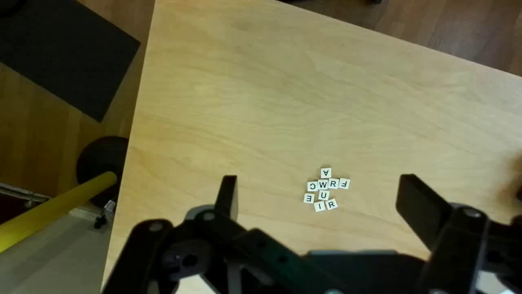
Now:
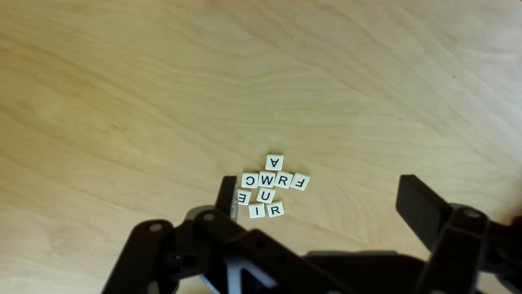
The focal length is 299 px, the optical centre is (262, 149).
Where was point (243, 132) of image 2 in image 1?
[304, 156]
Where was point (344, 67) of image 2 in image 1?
[358, 110]
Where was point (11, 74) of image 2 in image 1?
[180, 142]
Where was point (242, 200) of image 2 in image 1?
[309, 199]
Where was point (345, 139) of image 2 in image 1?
[368, 152]
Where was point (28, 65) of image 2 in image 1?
[189, 136]
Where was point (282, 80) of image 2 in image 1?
[323, 123]
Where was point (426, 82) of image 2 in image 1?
[411, 110]
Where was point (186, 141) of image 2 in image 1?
[272, 166]
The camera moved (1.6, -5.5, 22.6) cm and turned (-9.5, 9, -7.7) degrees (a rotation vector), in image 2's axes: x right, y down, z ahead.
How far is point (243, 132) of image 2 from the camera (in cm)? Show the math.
In image 1: (304, 156)
Lens distortion: small
Corrected for the turn = (304, 156) rotated by (9.5, -9, 7.7) degrees = (259, 109)
Parallax in y = 109 - 132 = -23 px
Pixels from centre = 109 - 149 = -40 px
Depth = (focal length × move down - pixels from centre × move ahead) / parallax = (299 × (-5.5) - (-40) × 22.6) / (-23) = (-1644.5 - (-904)) / (-23) = -740.5 / (-23) = 32.2 cm
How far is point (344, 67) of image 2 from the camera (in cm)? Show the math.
In image 1: (358, 110)
Lens distortion: small
Corrected for the turn = (358, 110) rotated by (9.5, -9, 7.7) degrees = (318, 71)
Parallax in x = 318 - 344 = -26 px
Pixels from centre = 318 - 262 = 56 px
Depth = (focal length × move right - pixels from centre × move ahead) / parallax = (299 × 1.6 - 56 × 22.6) / (-26) = (478.4 - 1265.6) / (-26) = -787.2 / (-26) = 30.3 cm
